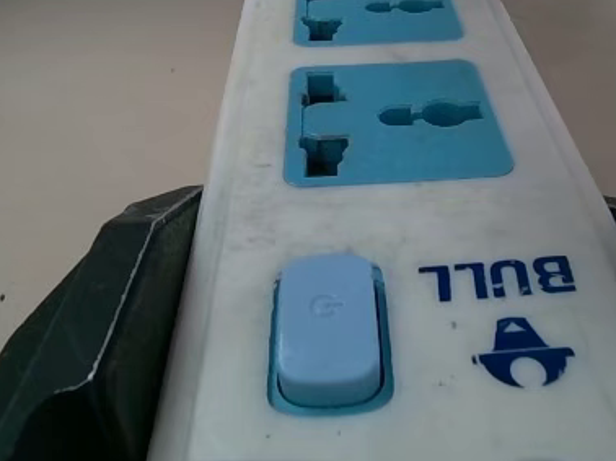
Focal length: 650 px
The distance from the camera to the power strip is 7.0 centimetres.
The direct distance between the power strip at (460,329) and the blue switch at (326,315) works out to 1.5 centimetres.
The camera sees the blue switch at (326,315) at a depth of 6.9 centimetres.
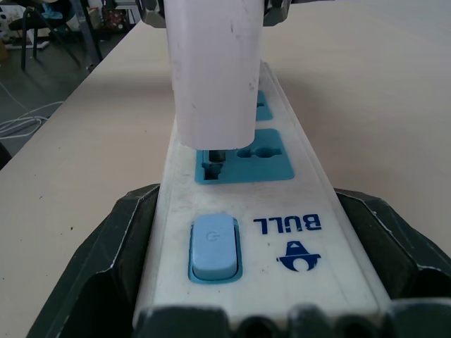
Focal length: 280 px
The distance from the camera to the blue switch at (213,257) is 6.7 centimetres.
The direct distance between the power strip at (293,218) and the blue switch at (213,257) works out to 2.5 centimetres.
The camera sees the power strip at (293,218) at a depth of 7.6 centimetres.
